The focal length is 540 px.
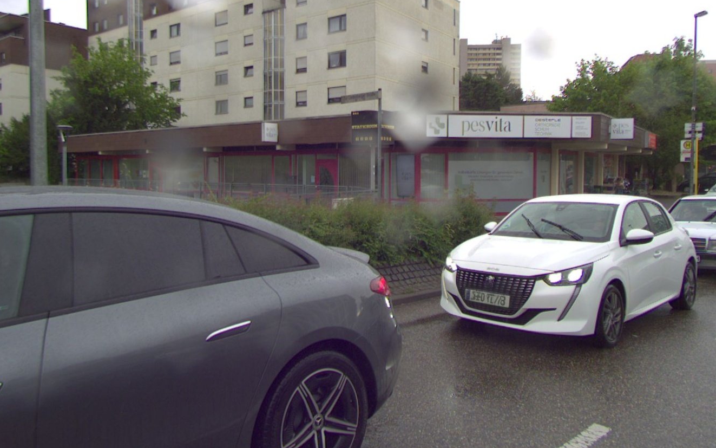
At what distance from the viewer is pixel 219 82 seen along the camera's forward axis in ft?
163

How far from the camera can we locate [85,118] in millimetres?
36056

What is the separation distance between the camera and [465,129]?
20548 millimetres

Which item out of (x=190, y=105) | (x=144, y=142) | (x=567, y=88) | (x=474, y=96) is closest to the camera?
(x=144, y=142)

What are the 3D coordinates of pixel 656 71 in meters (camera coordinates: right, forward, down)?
(23.32, 43.59, -11.60)

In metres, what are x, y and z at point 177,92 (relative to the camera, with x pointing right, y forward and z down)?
(-18.57, 53.09, -12.93)

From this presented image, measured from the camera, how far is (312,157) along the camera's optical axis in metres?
26.1

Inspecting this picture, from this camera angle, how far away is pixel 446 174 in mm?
21922

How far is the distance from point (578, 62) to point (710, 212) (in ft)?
128

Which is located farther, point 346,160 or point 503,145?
point 346,160

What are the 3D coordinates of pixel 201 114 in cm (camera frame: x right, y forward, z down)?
(-1541, 5121, -1033)

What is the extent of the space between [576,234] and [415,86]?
134ft

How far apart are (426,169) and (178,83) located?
3017 centimetres

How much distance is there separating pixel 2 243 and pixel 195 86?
5326 cm

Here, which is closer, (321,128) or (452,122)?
(452,122)

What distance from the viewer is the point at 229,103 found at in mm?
48924

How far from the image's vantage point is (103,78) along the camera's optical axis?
124ft

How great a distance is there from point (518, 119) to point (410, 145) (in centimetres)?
416

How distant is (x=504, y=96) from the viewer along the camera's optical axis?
7074 centimetres

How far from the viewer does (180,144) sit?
92.0 ft

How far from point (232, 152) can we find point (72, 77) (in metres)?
18.3

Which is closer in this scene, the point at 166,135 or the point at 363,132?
the point at 363,132

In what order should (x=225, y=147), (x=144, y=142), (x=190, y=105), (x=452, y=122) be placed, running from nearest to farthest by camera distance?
(x=452, y=122)
(x=225, y=147)
(x=144, y=142)
(x=190, y=105)
